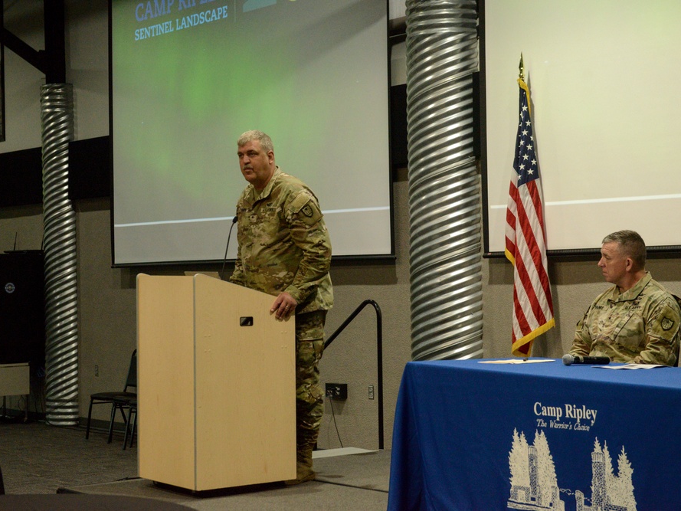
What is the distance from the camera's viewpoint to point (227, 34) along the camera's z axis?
22.9 ft

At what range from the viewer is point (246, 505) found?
3929 millimetres

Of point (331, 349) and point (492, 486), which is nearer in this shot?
point (492, 486)

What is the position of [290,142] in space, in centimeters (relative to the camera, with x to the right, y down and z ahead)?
(-35, -80, 649)

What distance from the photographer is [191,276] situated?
13.1ft

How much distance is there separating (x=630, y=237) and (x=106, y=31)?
594 cm

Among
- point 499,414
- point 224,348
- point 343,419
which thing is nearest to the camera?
point 499,414

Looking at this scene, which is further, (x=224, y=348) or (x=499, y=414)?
(x=224, y=348)

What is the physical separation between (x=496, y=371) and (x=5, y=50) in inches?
307

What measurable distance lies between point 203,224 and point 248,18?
160cm

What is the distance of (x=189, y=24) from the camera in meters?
7.30

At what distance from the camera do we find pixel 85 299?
8.46m

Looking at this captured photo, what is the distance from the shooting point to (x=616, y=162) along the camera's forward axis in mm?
4855

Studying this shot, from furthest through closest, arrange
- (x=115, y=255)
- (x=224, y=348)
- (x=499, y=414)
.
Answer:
(x=115, y=255) → (x=224, y=348) → (x=499, y=414)

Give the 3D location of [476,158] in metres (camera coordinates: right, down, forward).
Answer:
(0.81, -0.57, 5.46)

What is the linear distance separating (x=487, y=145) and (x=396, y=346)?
1.53 metres

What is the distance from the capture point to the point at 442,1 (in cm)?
524

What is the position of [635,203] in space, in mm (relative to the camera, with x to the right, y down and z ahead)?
(1524, -269, 4766)

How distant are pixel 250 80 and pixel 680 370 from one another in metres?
4.49

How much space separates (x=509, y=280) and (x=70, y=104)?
485 centimetres

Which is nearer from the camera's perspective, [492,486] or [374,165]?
[492,486]

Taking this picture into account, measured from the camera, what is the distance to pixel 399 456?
11.3ft

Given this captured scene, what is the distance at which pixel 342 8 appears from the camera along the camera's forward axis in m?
6.18
